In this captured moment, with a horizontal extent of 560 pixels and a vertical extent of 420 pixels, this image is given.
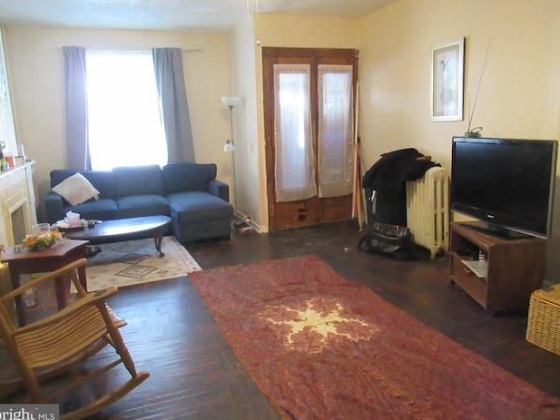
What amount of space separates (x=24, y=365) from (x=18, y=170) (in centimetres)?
263

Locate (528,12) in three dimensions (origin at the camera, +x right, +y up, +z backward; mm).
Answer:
(1852, 1473, -3223)

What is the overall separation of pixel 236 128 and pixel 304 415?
15.1 feet

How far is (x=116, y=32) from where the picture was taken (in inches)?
219

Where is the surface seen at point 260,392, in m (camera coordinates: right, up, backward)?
(-0.10, -0.94, -2.22)

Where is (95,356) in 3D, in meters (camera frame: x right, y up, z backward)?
(-1.12, -0.89, -2.61)

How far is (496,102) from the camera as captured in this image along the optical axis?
358 centimetres

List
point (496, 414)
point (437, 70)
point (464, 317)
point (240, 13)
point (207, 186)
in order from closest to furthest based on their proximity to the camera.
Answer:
point (496, 414) → point (464, 317) → point (437, 70) → point (240, 13) → point (207, 186)

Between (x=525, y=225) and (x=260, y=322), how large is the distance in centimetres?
189

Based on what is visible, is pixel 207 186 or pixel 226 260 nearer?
pixel 226 260

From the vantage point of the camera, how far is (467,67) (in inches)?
151

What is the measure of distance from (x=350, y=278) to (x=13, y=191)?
116 inches

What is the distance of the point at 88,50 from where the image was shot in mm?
5467

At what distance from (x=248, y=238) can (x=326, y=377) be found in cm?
299

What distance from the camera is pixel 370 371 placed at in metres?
2.35

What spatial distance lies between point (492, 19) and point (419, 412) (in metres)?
3.12

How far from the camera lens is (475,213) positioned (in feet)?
11.1

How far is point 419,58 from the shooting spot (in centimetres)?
442

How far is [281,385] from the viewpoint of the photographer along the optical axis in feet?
7.40

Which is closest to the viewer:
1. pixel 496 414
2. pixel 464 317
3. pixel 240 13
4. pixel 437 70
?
pixel 496 414

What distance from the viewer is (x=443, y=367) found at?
2359mm

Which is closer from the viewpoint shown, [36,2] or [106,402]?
[106,402]

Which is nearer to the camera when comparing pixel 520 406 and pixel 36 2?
pixel 520 406
